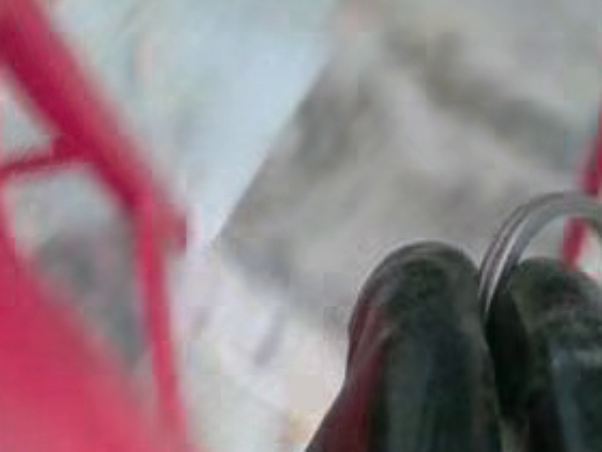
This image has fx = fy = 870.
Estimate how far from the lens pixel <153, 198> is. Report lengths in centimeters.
76.3cm
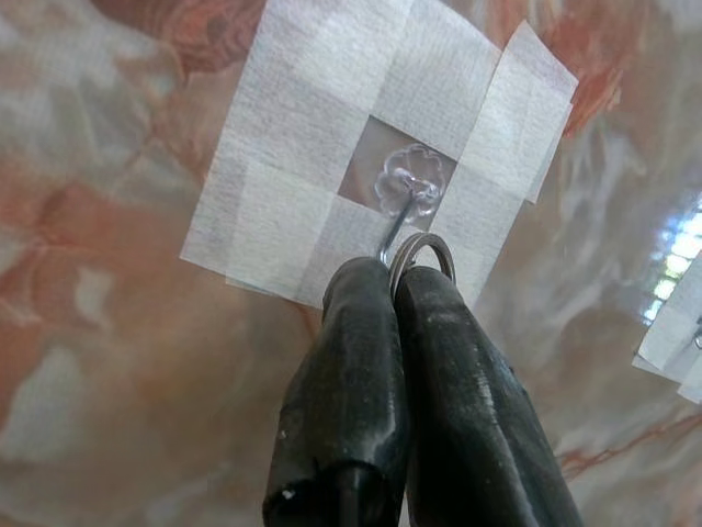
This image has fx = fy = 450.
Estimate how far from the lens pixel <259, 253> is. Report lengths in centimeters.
12.1cm
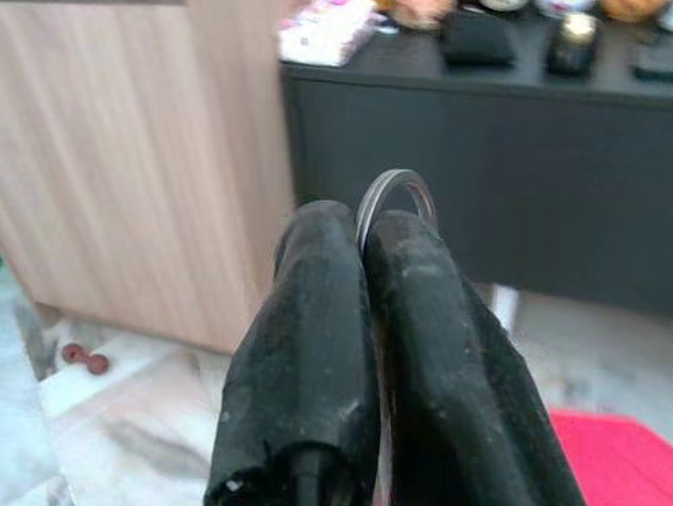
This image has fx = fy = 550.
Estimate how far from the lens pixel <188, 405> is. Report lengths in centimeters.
102.7cm
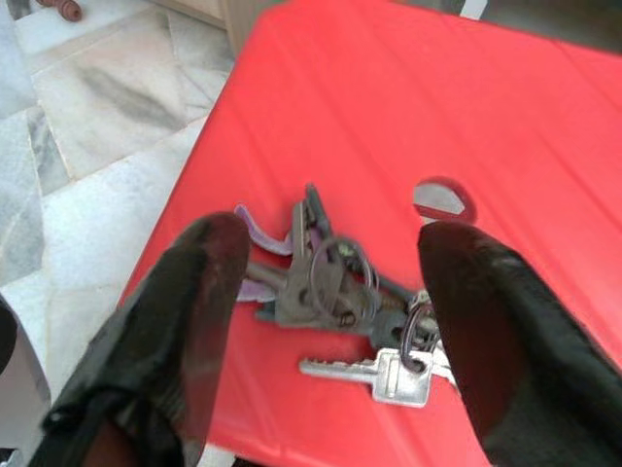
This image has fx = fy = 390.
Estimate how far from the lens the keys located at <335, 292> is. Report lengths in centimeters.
16.7cm
